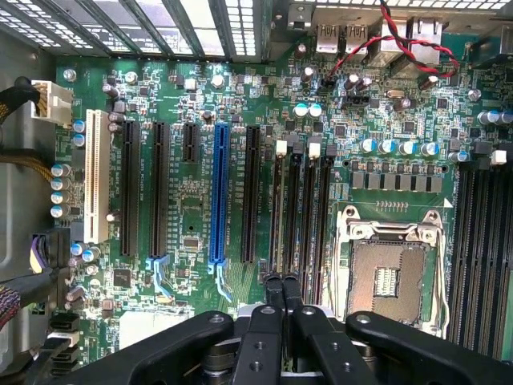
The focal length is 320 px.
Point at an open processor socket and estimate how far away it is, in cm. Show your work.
Position in the image: (391, 277)
Opposite edges: (334, 268), (444, 274)
Apparent size = √((444 − 334)² + (274 − 268)²) = 110 px
True size ≈ 7.3 cm
Distance = focal length × true size / apparent size = 320 × 7.3 / 110 = 21.2 cm
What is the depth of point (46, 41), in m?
0.189
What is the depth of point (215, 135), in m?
0.203
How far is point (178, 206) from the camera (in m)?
0.216
